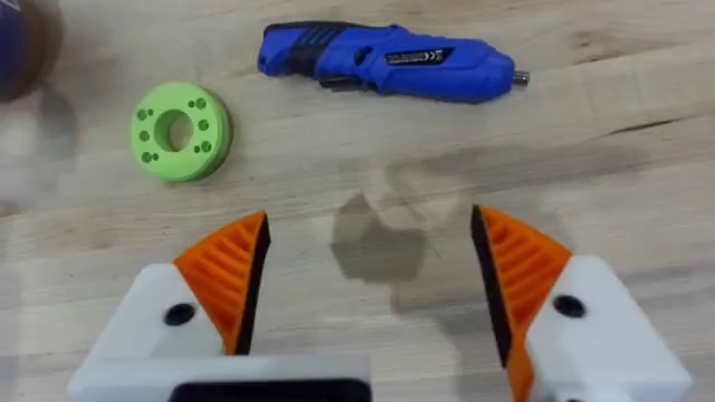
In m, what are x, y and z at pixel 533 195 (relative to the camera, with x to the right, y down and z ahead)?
(0.139, 0.000, 0.332)

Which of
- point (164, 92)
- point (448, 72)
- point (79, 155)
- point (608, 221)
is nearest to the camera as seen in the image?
point (448, 72)

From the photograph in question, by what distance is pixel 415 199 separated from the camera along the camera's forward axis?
1.135 feet

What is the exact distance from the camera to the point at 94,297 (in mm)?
389

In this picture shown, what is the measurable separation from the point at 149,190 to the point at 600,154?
0.39 metres

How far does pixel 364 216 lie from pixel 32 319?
1.123 ft

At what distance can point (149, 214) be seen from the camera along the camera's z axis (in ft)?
1.25

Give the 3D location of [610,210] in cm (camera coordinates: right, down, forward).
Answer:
(19.6, 1.2, 32.3)

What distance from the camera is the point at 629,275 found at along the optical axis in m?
0.32

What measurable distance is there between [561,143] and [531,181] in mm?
39

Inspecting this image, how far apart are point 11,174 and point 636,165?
22.40 inches

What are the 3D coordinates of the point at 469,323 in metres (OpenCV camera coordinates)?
(0.089, 0.106, 0.337)

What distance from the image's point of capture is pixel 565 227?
1.076ft

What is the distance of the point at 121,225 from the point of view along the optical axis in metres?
0.39

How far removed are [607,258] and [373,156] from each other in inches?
8.03

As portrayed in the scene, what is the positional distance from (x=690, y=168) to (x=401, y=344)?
10.52 inches

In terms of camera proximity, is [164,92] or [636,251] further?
[164,92]

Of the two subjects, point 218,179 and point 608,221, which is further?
point 218,179

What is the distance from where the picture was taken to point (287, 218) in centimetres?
36.2

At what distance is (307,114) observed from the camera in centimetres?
36.1

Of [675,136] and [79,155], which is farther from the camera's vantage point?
[79,155]

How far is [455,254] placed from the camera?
0.34 meters

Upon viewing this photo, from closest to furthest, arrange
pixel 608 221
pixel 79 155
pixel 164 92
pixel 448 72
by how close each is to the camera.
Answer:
pixel 448 72, pixel 608 221, pixel 164 92, pixel 79 155
